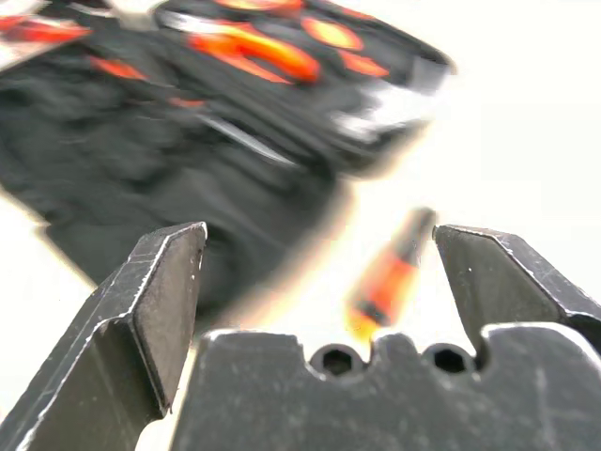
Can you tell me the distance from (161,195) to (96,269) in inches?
2.06

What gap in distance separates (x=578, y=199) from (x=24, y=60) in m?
0.39

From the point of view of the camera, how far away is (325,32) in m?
0.30

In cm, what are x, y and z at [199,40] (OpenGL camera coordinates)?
(-7.7, 14.1, -28.9)

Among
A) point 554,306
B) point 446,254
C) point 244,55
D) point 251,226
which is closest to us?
point 554,306

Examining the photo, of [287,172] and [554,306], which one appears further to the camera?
[287,172]

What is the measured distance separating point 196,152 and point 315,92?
9.4cm

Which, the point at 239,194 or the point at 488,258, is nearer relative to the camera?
the point at 488,258

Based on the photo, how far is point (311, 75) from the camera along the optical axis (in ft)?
0.91

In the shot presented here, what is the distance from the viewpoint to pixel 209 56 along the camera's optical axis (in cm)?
27.7

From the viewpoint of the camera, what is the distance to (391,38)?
30.3cm

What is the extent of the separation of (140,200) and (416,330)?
0.17 m

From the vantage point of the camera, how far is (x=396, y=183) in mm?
241

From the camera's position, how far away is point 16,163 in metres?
0.22

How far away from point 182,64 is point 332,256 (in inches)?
7.17

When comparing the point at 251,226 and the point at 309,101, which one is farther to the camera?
the point at 309,101

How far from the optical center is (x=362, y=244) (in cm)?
21.5

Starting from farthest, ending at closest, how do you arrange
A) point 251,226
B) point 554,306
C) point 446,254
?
point 251,226 > point 446,254 > point 554,306

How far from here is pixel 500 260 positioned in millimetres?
73

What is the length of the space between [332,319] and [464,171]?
138mm

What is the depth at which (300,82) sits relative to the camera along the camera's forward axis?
0.28 m

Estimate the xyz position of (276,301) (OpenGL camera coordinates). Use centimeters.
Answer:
(-1.1, -4.0, -19.2)

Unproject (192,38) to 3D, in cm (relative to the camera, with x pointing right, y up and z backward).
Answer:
(-8.3, 14.4, -29.2)
